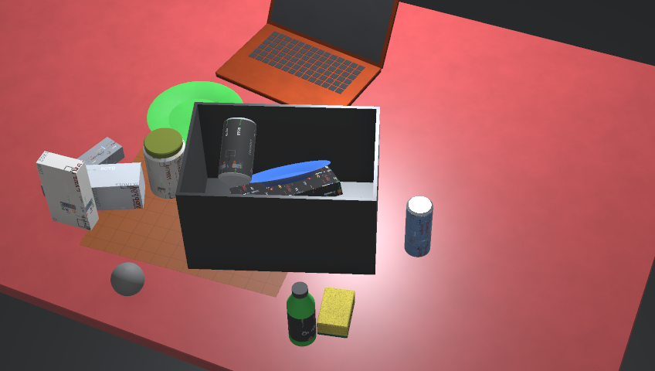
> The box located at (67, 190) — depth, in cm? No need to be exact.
228cm
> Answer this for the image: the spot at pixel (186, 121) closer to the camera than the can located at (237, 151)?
no
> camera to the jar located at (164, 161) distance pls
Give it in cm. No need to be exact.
233cm
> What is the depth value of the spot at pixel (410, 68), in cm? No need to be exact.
269cm
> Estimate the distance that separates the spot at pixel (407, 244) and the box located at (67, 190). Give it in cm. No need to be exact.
70cm
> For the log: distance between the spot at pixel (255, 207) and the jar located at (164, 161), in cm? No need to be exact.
29cm
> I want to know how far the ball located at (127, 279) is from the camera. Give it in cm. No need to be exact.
219cm
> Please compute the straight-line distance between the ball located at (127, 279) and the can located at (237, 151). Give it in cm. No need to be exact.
33cm
